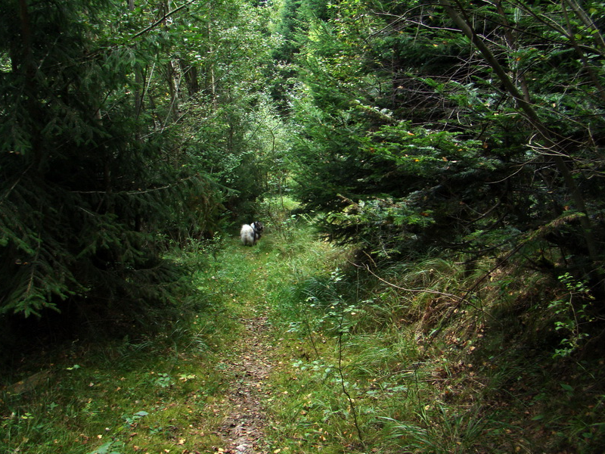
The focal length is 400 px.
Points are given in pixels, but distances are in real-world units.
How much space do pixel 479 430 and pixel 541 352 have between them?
1047 mm

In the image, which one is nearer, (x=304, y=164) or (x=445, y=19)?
(x=445, y=19)

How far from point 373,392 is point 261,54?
11.7 m

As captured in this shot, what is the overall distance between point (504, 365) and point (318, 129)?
14.6ft

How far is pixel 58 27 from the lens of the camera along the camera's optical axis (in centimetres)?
449

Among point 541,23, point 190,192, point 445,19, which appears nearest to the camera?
point 541,23

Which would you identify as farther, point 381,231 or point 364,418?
point 381,231

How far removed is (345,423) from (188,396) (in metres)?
1.82

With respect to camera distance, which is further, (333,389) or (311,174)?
(311,174)

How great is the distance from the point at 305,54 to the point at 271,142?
23.3 ft

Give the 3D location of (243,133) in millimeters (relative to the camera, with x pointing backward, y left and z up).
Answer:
(-14583, 2110, 3366)

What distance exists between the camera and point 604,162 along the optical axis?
285 cm

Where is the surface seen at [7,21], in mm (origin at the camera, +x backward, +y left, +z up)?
(-4189, 3032, 2114)

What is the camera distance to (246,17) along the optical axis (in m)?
12.4

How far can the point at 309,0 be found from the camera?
18.4 meters

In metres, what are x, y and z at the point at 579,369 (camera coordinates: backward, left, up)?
(-3.31, -2.28, -1.17)

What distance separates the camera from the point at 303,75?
780cm

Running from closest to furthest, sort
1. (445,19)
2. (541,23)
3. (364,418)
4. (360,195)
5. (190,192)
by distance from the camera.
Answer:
1. (541,23)
2. (364,418)
3. (445,19)
4. (190,192)
5. (360,195)

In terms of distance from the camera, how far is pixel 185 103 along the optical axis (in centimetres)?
1077

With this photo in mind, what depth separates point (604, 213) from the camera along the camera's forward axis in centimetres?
297

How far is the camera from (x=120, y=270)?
202 inches

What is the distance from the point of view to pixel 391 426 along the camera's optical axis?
356 cm

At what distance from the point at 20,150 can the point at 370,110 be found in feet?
11.8
